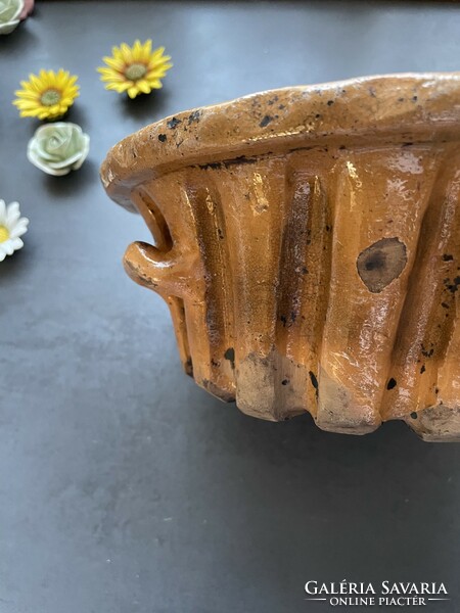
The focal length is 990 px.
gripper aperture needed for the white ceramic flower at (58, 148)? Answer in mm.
about 38 mm
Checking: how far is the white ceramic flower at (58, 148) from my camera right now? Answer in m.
about 0.589 m
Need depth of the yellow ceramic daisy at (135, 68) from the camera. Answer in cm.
about 61.2 cm
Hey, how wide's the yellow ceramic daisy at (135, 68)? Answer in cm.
about 4.3 cm
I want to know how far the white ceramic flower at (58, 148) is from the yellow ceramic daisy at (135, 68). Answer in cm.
about 7.2 cm
